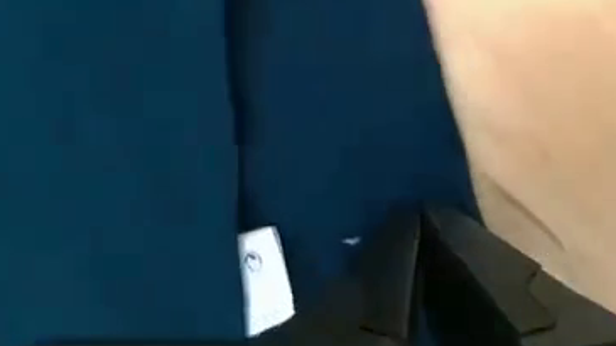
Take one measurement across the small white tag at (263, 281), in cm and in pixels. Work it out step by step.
Actual span ≈ 1.1 cm
Endpoints: (242, 283), (290, 279)
Span in the image = √((290 - 242)² + (283 - 279)²) = 48 px
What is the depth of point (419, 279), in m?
0.079
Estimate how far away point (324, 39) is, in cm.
10.4
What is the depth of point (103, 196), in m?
0.123
